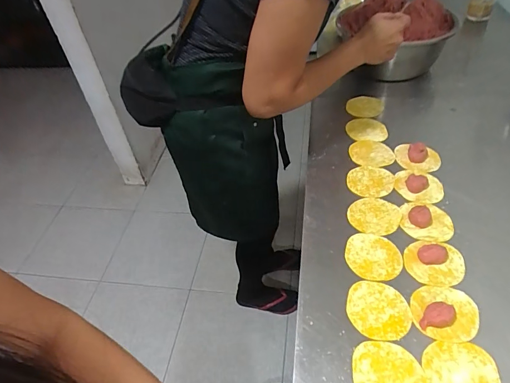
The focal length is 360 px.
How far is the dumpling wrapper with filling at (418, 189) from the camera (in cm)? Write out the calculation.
Edges: (393, 184), (443, 190)
Actual size ≈ 9.1 cm
Size in pixels = sqrt((443 - 393)^2 + (190 - 184)^2) = 50 px
Depth = focal length * actual size / size in pixels = 360 * 9.1 / 50 = 65.5 cm
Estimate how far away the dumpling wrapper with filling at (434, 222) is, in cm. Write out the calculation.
Edges: (400, 222), (454, 227)
Actual size ≈ 8.9 cm
Size in pixels = sqrt((454 - 400)^2 + (227 - 222)^2) = 54 px
Depth = focal length * actual size / size in pixels = 360 * 8.9 / 54 = 59.3 cm
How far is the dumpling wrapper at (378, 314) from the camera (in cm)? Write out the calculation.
Edges: (345, 309), (410, 309)
Actual size ≈ 9.0 cm
Size in pixels = 410 - 345 = 65 px
Depth = focal length * actual size / size in pixels = 360 * 9.0 / 65 = 49.8 cm
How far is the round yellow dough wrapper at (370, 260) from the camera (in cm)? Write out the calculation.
Edges: (344, 257), (402, 257)
Actual size ≈ 9.0 cm
Size in pixels = 402 - 344 = 58 px
Depth = focal length * actual size / size in pixels = 360 * 9.0 / 58 = 55.9 cm
